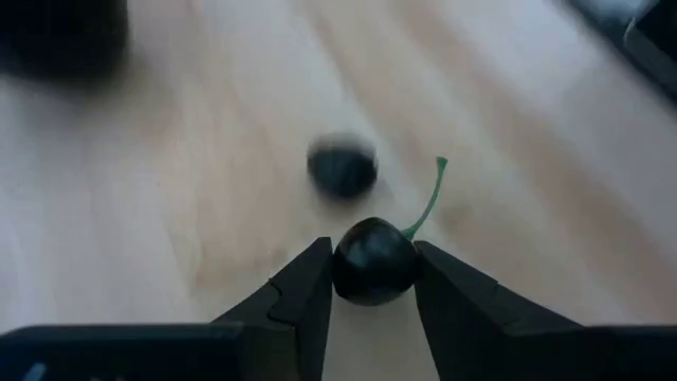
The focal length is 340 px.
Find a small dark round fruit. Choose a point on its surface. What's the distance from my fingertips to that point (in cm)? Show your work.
Where the fingertips would meet: pixel (373, 253), depth ≈ 11.0 cm
Small dark round fruit: pixel (374, 270), depth ≈ 9.1 cm
Forward = object depth − fingertip depth = 9.1 − 11.0 = -1.9 cm
Right of the fingertips ≈ -0.1 cm
Down from the fingertips ≈ 0.1 cm
Straight-line distance = √(forward² + right² + down²) = √((-1.9)² + (-0.1)² + 0.1²) = 1.9 cm
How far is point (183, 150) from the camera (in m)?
0.13
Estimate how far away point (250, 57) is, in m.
0.16
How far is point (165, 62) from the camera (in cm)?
15.1
